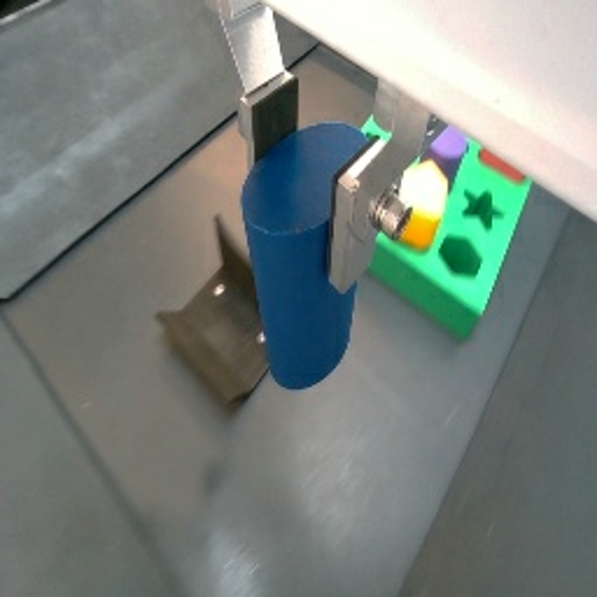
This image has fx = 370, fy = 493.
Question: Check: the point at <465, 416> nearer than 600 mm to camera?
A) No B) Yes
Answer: B

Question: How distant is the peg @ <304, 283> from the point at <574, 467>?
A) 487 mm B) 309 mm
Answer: B

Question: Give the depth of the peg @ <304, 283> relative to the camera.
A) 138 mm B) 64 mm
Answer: A

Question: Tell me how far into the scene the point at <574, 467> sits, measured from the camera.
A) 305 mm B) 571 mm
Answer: A

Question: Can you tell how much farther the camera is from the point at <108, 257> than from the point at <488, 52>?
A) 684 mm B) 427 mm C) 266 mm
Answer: B

